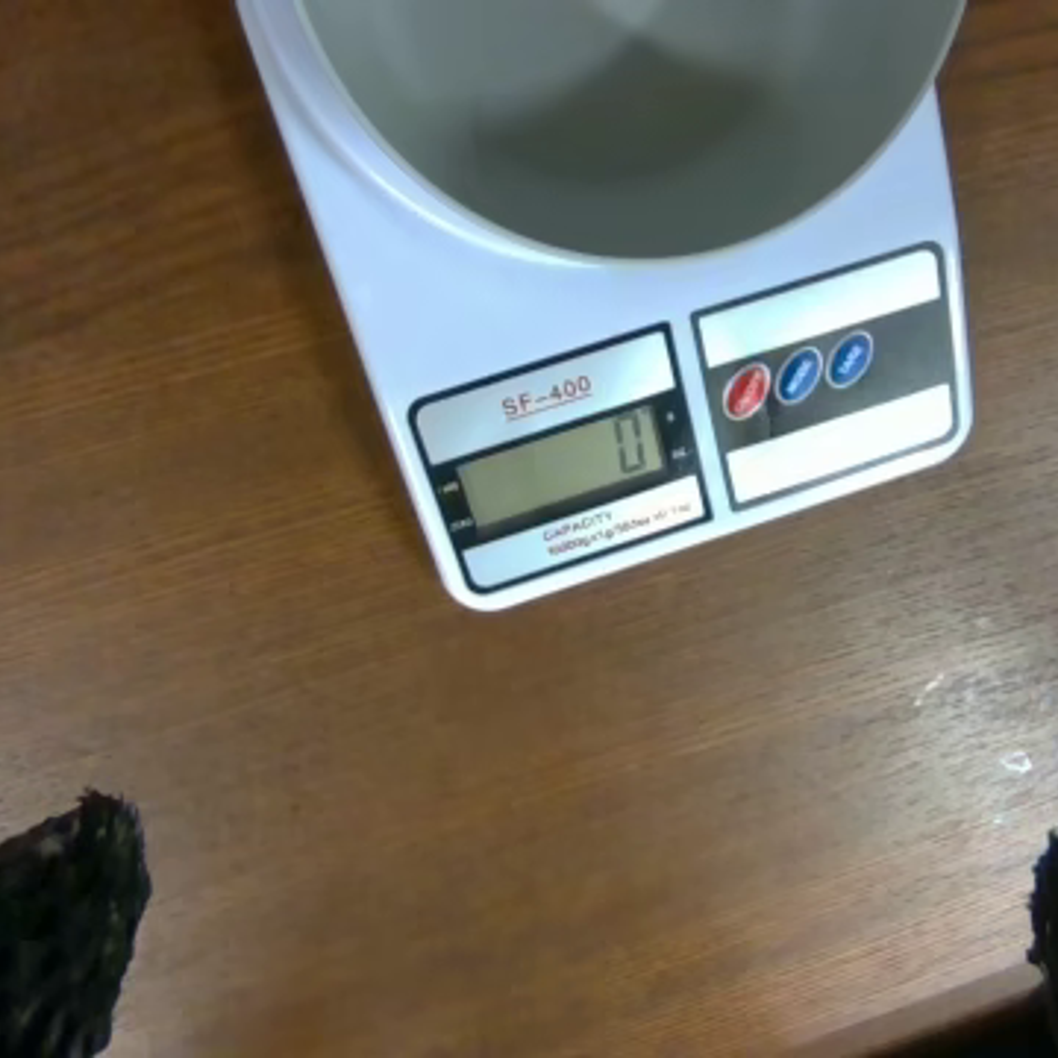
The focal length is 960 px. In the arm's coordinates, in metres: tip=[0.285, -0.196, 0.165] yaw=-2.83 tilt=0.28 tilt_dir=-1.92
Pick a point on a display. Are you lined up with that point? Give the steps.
Display: at (595, 456)
Going straight down, the gripper lands at: (497, 520)
Offset right in the picture ≈ 0.025 m
Offset up in the picture ≈ 0.016 m
Picture right, in the arm's axes = (cos(yaw), sin(yaw)) = (cos(-2.83), sin(-2.83)) = (-0.952, -0.307)
Picture up, in the arm's axes = (-sin(yaw), cos(yaw)) = (0.307, -0.952)
Move = offset right * picture right + offset up * picture up = 0.025 * (-0.952, -0.307) + 0.016 * (0.307, -0.952) = (-0.019, -0.023) m
Target = tip + move = (0.285, -0.196) + (-0.019, -0.023) = (0.266, -0.219) m
Length of the move = sqrt((-0.019)^2 + (-0.023)^2) = 0.030 m
Lined up (within 0.02 m)? 0.030 >= 0.02, so no
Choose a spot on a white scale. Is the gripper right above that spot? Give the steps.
White scale: at (627, 180)
Going straight down, the gripper lands at: (497, 520)
Offset right in the picture ≈ 0.027 m
Offset up in the picture ≈ 0.080 m
Picture right, in the arm's axes = (cos(yaw), sin(yaw)) = (cos(-2.83), sin(-2.83)) = (-0.952, -0.307)
Picture up, in the arm's axes = (-sin(yaw), cos(yaw)) = (0.307, -0.952)
Move = offset right * picture right + offset up * picture up = 0.027 * (-0.952, -0.307) + 0.080 * (0.307, -0.952) = (-0.001, -0.084) m
Target = tip + move = (0.285, -0.196) + (-0.001, -0.084) = (0.284, -0.280) m
Length of the move = sqrt((-0.001)^2 + (-0.084)^2) = 0.084 m
Lined up (within 0.02 m)? 0.084 >= 0.02, so no
